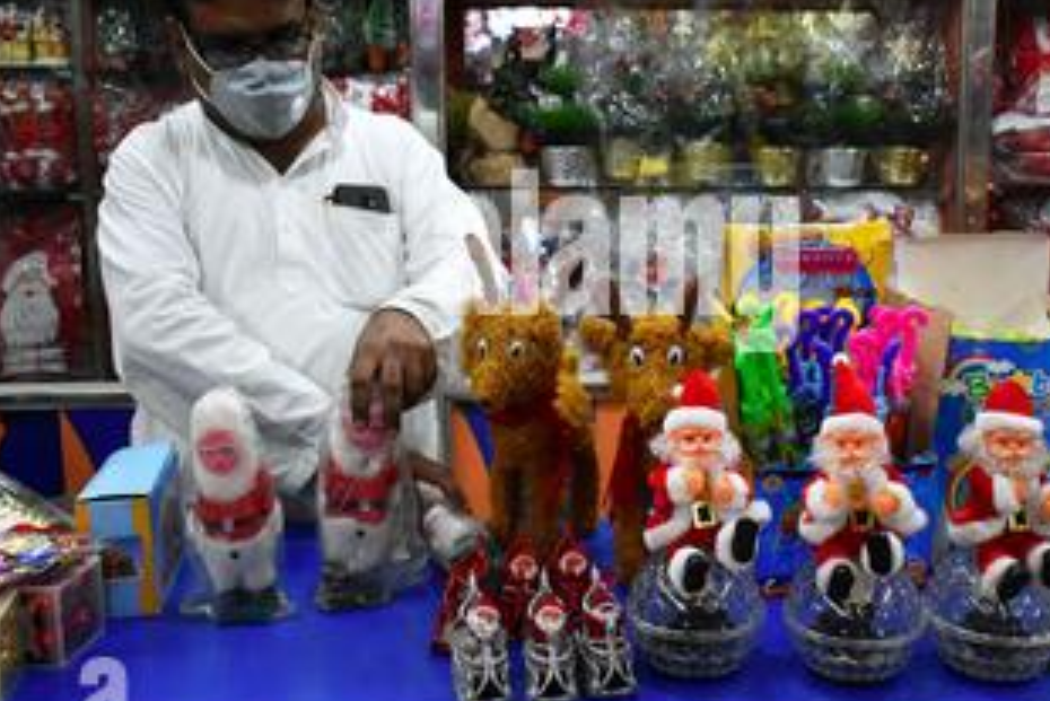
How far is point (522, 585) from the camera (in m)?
1.226
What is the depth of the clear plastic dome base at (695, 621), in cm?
116.2
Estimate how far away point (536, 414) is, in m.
1.278
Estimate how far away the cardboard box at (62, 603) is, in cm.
120.5
